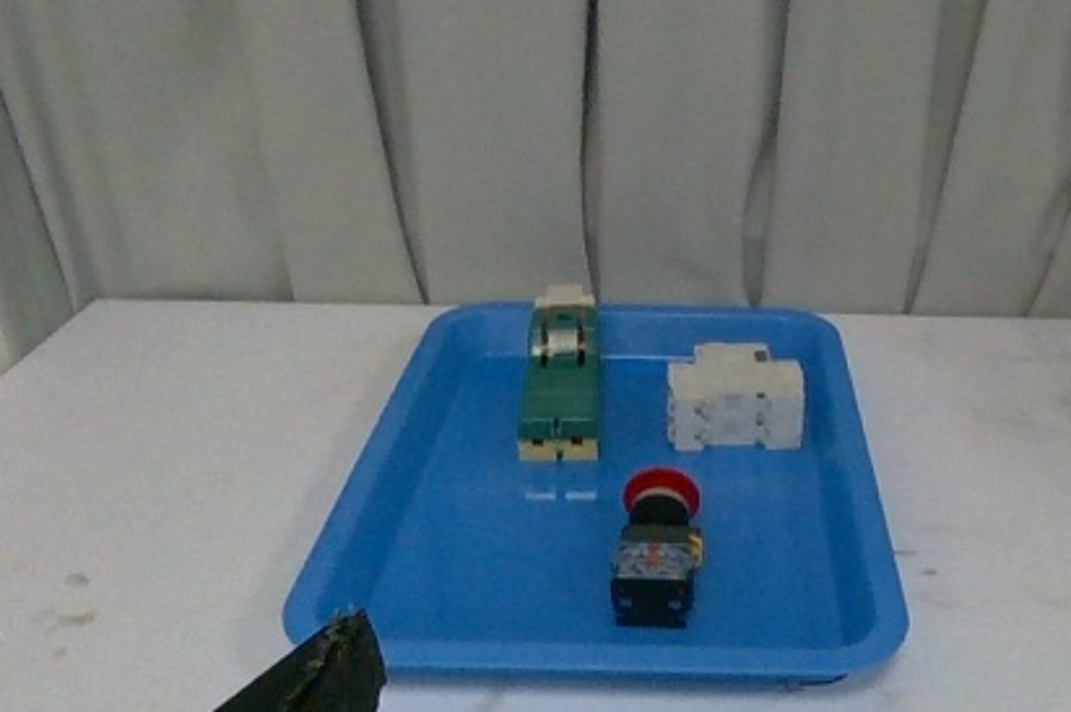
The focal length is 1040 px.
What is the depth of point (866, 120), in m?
0.655
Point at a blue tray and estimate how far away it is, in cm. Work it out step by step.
Location: (466, 552)
Edges: (350, 482), (880, 496)
Size in pixels = √((880 − 350)² + (496 − 482)²) = 530 px
True size ≈ 26.1 cm
Distance from the camera = focal length × true size ÷ size in pixels = 1040 × 26.1 ÷ 530 = 51.2 cm
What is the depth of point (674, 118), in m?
0.652
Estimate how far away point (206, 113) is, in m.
0.663
